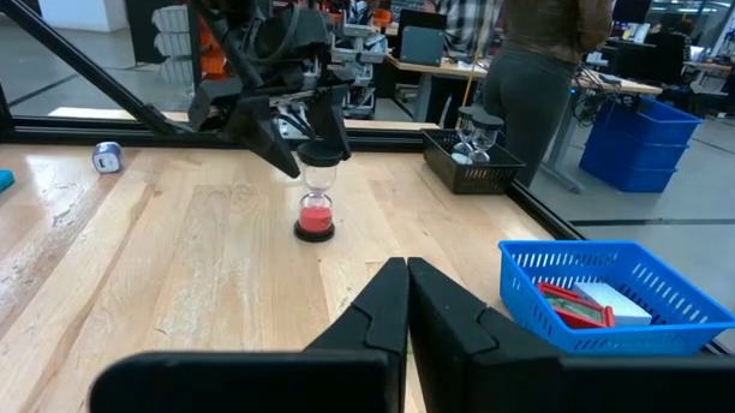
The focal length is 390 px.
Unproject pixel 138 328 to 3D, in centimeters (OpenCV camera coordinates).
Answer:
(-17.7, 9.4, 29.6)

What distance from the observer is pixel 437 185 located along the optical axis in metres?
0.59

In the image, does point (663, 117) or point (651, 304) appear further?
point (663, 117)

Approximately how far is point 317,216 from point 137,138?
36.0 centimetres

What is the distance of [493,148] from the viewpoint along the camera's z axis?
0.62 metres

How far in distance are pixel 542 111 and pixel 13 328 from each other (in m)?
1.26

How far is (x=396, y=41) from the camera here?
2.19m

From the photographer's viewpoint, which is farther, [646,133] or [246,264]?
[646,133]

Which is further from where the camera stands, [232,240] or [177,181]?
[177,181]

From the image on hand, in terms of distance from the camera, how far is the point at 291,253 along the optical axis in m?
0.40

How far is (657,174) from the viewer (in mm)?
2889

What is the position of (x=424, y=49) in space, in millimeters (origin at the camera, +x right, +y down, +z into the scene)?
(315, -867, 2138)

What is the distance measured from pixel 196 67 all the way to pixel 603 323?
257.7cm

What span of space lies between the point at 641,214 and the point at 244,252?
297.5 centimetres

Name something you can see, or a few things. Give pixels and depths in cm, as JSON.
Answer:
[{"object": "hourglass", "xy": [315, 210], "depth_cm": 41.6}]

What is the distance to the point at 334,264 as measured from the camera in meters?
0.39

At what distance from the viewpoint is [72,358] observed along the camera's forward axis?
26.6 centimetres

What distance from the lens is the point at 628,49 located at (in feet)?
13.84
